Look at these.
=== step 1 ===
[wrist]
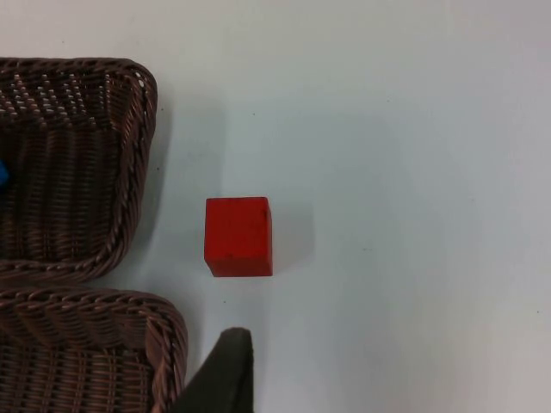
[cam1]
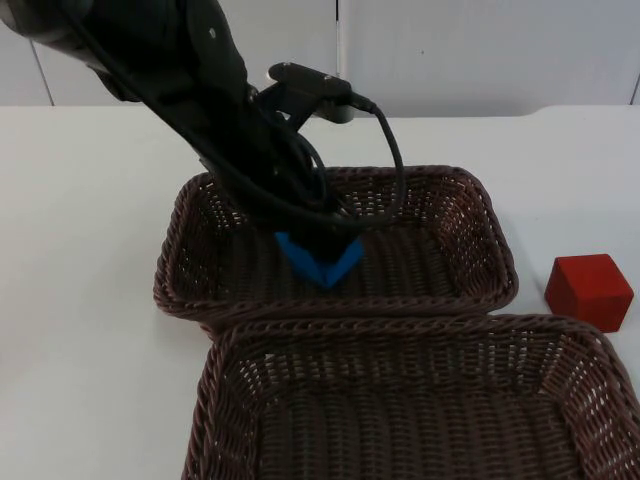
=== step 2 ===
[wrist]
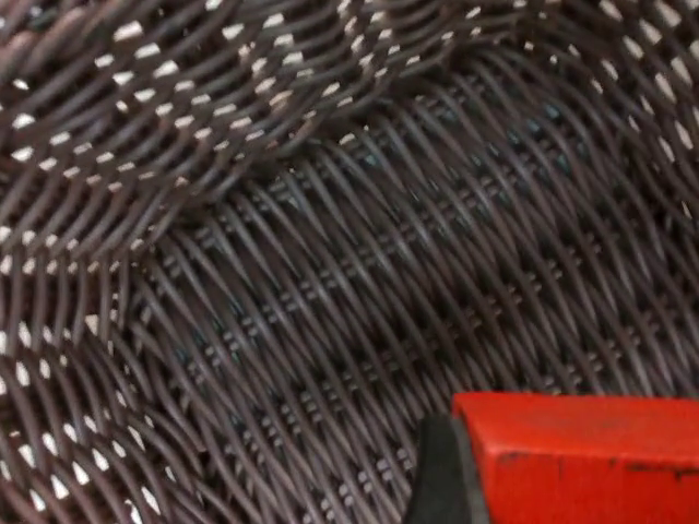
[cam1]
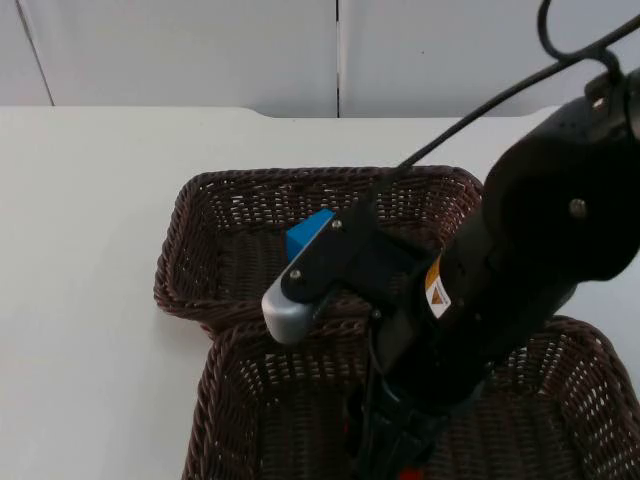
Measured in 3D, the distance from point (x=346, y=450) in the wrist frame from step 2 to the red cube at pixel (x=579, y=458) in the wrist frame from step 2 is eight centimetres.
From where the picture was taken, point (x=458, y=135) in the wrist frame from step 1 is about forty-seven centimetres away.
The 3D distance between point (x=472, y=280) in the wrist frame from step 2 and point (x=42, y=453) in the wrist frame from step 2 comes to ten centimetres.
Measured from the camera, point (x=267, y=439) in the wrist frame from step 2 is sixteen centimetres away.
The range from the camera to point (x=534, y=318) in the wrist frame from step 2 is sixteen centimetres.
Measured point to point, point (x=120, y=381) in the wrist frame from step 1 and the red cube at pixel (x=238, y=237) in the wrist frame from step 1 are fourteen centimetres apart.
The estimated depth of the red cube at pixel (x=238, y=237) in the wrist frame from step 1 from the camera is thirty-nine centimetres.
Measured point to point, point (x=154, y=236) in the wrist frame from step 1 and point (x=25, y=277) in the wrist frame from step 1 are eleven centimetres apart.
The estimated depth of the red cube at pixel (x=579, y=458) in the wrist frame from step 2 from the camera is nine centimetres.
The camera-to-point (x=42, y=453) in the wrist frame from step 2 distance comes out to thirteen centimetres.
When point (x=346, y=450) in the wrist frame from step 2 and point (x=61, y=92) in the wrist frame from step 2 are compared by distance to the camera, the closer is point (x=61, y=92) in the wrist frame from step 2.
